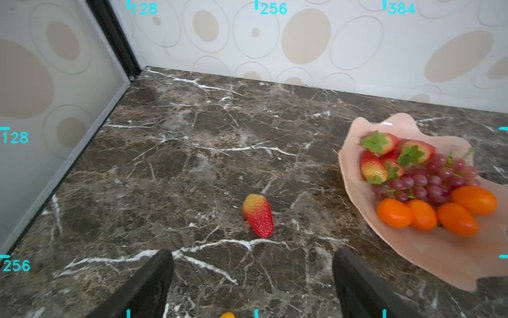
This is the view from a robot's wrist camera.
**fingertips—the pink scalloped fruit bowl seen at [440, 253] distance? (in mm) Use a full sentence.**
The distance from the fingertips to the pink scalloped fruit bowl seen at [440, 253] is 305 millimeters.

